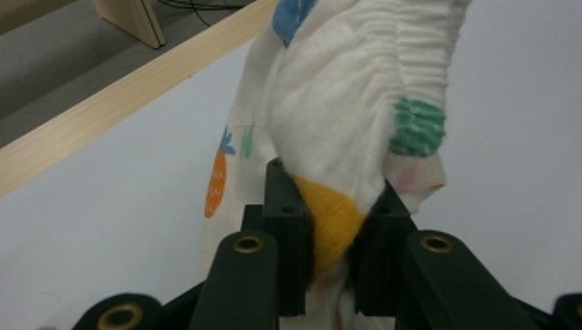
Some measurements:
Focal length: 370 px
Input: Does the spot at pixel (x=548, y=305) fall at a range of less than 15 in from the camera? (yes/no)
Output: Yes
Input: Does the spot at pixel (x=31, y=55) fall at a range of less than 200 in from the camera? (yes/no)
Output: Yes
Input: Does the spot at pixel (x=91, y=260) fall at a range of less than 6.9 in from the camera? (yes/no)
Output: No
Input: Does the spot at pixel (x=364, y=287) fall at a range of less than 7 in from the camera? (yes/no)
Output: Yes
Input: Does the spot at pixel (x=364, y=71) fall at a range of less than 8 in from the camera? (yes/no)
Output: Yes
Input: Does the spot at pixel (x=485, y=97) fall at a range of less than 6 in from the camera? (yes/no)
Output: No
